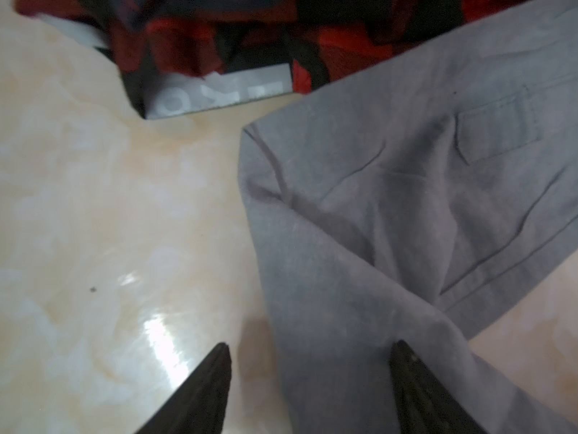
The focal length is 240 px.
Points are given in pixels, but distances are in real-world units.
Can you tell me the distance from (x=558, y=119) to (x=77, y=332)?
0.791 ft

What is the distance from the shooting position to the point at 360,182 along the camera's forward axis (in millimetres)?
111

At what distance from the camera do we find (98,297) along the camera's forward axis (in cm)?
11.1

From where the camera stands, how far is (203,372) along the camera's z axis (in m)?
0.078

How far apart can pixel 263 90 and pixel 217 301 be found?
3.88 inches

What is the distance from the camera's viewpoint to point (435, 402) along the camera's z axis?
61 millimetres

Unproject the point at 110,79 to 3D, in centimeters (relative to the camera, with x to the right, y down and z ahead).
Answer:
(-8.6, -6.3, 12.6)

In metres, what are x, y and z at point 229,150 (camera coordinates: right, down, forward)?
(-0.028, -0.030, 0.121)

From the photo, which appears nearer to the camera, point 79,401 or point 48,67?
point 79,401

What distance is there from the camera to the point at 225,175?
120 mm

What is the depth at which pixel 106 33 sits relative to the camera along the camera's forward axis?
4.06 inches

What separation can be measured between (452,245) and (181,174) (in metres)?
0.132

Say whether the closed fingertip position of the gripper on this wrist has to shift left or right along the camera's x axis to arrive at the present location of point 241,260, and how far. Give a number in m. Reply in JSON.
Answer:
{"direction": "left", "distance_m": 0.028}

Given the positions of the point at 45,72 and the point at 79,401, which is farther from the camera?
the point at 45,72

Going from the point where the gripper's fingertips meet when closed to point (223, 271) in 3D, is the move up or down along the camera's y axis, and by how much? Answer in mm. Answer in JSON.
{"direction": "up", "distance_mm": 28}

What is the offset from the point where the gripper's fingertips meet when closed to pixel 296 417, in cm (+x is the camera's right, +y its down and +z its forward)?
(-0.4, 2.6, 0.5)

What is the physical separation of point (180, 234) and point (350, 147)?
0.283ft

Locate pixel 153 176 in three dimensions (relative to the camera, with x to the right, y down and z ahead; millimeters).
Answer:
(-63, -18, 119)

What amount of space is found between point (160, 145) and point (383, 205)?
0.357ft

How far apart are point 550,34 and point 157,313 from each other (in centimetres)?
22.4

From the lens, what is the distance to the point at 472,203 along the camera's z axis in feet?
0.366

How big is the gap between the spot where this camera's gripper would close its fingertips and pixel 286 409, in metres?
0.030

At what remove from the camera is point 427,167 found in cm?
10.7

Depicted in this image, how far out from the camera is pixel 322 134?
109mm
